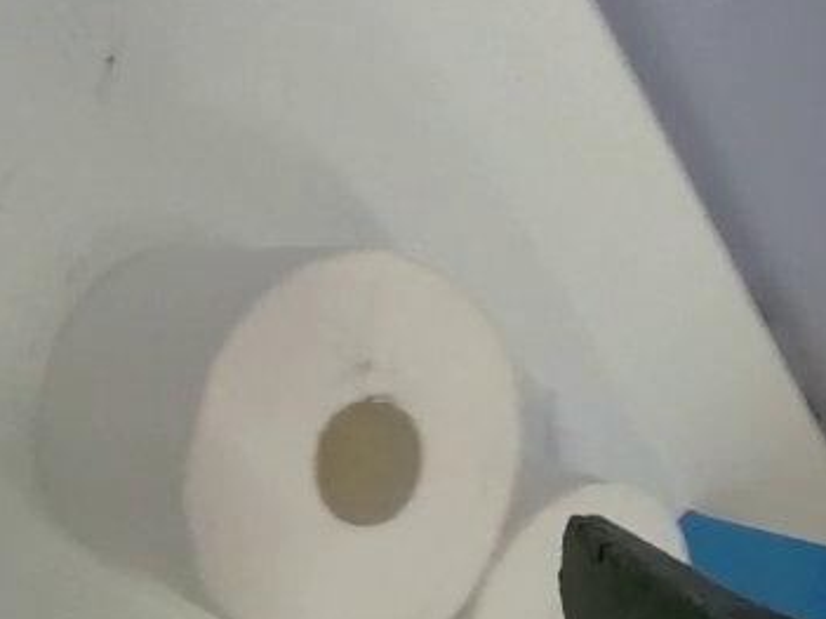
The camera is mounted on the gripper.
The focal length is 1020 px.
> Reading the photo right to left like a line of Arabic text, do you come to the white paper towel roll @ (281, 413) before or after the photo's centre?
after
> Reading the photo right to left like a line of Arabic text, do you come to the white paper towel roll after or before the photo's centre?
after
